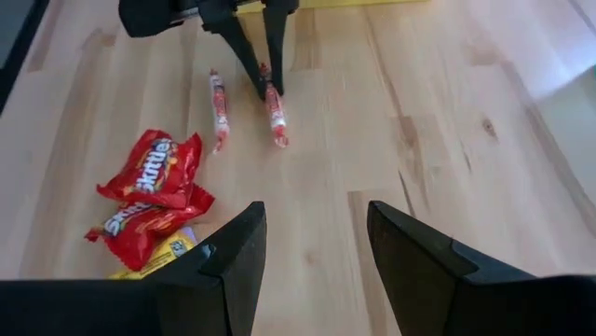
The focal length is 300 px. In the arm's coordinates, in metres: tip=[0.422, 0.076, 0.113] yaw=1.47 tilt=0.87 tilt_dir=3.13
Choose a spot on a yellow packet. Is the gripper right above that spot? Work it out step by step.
Yellow packet: at (181, 242)
Where the gripper would land: (329, 274)
Error right in the picture ≈ -0.104 m
Error up in the picture ≈ 0.022 m
Picture right, in the arm's axes = (cos(yaw), sin(yaw)) = (cos(1.47), sin(1.47)) = (0.101, 0.995)
Picture up, in the arm's axes = (-sin(yaw), cos(yaw)) = (-0.995, 0.101)
Move = error right × picture right + error up × picture up = -0.104 × (0.101, 0.995) + 0.022 × (-0.995, 0.101) = (-0.032, -0.101) m
New position = tip + move = (0.422, 0.076) + (-0.032, -0.101) = (0.390, -0.025) m
Length of the move = √((-0.032)² + (-0.101)²) = 0.106 m
Lined up (within 0.02 m)? 0.106 ≥ 0.02, so no
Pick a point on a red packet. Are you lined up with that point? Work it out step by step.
Red packet: at (154, 178)
Where the gripper would land: (329, 274)
Error right in the picture ≈ -0.127 m
Error up in the picture ≈ 0.067 m
Picture right, in the arm's axes = (cos(yaw), sin(yaw)) = (cos(1.47), sin(1.47)) = (0.101, 0.995)
Picture up, in the arm's axes = (-sin(yaw), cos(yaw)) = (-0.995, 0.101)
Move = error right × picture right + error up × picture up = -0.127 × (0.101, 0.995) + 0.067 × (-0.995, 0.101) = (-0.079, -0.120) m
New position = tip + move = (0.422, 0.076) + (-0.079, -0.120) = (0.343, -0.044) m
Length of the move = √((-0.079)² + (-0.120)²) = 0.144 m
Lined up (within 0.02 m)? 0.144 ≥ 0.02, so no
